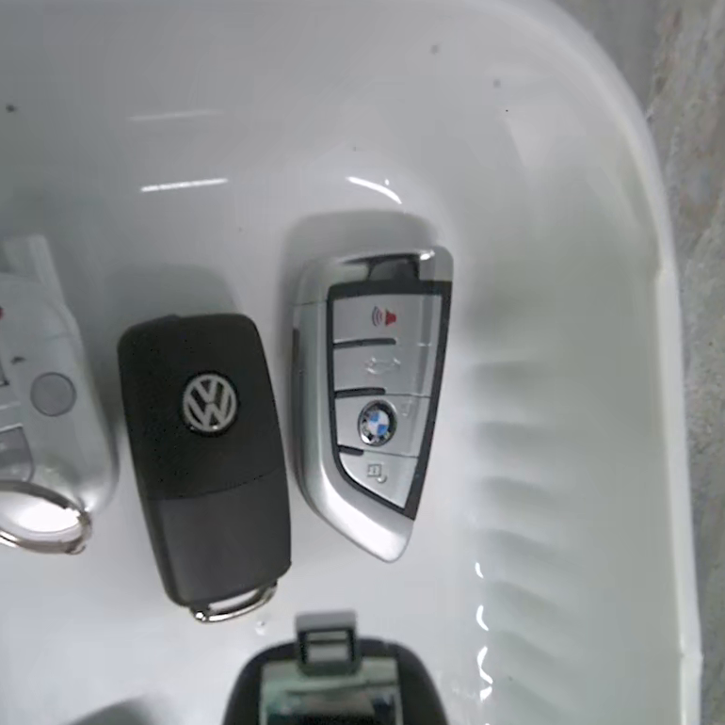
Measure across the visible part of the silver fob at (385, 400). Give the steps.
Physical size ≈ 3.6 cm
Opposite edges: (294, 391), (436, 406)
Size in pixels = √((436 - 294)² + (406 - 391)²) = 143 px
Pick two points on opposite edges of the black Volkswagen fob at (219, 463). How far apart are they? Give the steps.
Physical size ≈ 3.4 cm
Opposite edges: (137, 479), (282, 451)
Size in pixels = √((282 - 137)² + (479 - 451)²) = 148 px
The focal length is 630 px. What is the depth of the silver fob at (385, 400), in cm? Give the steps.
Distance from the camera = focal length · physical size / size in pixels = 630 · 3.6 / 143 = 15.9 cm
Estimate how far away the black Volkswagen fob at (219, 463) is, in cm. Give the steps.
Distance from the camera = focal length · physical size / size in pixels = 630 · 3.4 / 148 = 14.5 cm
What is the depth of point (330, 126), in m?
0.158
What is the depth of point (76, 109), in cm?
14.2
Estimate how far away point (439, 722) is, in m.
0.075
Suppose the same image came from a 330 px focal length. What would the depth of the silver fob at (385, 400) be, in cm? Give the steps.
Distance from the camera = focal length · physical size / size in pixels = 330 · 3.6 / 143 = 8.3 cm
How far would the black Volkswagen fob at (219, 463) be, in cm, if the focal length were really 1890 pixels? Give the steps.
Distance from the camera = focal length · physical size / size in pixels = 1890 · 3.4 / 148 = 43.4 cm
